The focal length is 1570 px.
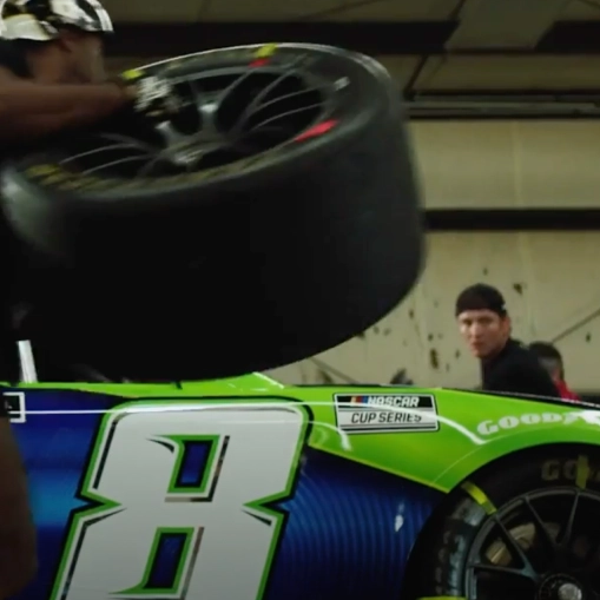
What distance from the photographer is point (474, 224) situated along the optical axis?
1295 cm

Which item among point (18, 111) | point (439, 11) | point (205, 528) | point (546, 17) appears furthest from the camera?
point (439, 11)

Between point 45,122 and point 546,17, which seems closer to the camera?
point 45,122

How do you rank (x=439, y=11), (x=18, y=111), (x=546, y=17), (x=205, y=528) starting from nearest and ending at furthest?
(x=18, y=111)
(x=205, y=528)
(x=546, y=17)
(x=439, y=11)

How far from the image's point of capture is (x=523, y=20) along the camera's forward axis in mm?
9273

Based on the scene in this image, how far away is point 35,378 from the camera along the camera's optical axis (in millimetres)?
3815

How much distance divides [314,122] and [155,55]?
31.8 feet

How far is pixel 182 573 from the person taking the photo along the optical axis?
371 centimetres

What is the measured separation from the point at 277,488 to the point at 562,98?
32.8 feet

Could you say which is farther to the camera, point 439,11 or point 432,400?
point 439,11

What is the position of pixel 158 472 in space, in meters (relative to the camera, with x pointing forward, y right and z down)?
(3.72, -0.34, 0.41)

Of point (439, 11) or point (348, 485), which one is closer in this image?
point (348, 485)

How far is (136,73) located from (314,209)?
52 cm

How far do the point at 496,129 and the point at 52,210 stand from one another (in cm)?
1135

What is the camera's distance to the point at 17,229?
220 cm

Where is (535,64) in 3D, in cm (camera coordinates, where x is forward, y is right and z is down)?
(1270, 190, -190)

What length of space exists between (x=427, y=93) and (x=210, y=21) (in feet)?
7.96

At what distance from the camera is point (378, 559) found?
12.4ft

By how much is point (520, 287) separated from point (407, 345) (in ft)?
3.61

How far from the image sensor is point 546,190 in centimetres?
1311

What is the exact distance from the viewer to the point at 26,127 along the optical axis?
6.98 feet

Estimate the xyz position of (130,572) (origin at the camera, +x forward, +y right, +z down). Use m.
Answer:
(3.68, -0.40, 0.64)

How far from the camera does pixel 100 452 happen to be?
3708 mm
